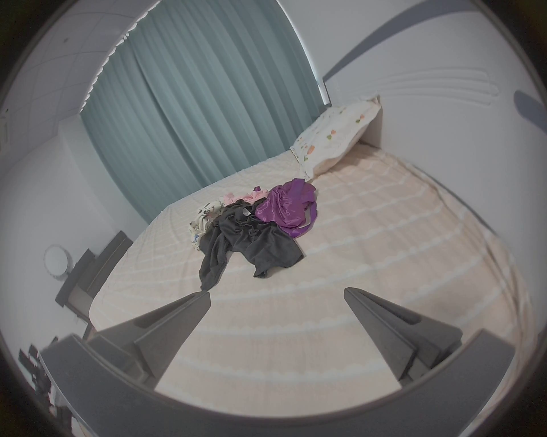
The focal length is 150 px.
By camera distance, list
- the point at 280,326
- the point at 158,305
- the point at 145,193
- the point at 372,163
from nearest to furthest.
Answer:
the point at 280,326 < the point at 158,305 < the point at 372,163 < the point at 145,193

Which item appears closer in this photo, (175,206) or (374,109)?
(374,109)

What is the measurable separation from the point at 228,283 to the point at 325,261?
238 millimetres

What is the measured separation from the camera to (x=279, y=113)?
1.26 m

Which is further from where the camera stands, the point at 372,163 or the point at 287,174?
the point at 287,174

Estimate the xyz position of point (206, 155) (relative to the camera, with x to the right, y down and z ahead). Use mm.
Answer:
(-773, -734, 1545)

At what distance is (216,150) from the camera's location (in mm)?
1511

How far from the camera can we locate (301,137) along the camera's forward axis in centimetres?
93.9

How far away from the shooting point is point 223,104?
120.3 centimetres

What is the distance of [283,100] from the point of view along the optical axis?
1.18 meters

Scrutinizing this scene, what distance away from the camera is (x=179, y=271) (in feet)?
1.53

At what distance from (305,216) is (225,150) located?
1.47 meters

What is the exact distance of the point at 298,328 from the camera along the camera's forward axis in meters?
0.21

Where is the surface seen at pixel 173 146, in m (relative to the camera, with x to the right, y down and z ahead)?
(-1.198, -0.875, 1.467)

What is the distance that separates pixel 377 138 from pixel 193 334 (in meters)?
0.90

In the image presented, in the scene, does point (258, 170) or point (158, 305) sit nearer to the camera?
point (158, 305)

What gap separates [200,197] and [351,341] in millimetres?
1273

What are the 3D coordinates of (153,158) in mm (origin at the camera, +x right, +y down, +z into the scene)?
(-1601, -806, 1566)

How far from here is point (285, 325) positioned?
8.66 inches

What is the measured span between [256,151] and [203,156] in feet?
2.08

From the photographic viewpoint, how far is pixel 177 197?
1943 millimetres

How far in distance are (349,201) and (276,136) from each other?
1.30 metres

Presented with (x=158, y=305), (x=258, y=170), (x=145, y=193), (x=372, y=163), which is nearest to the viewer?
(x=158, y=305)
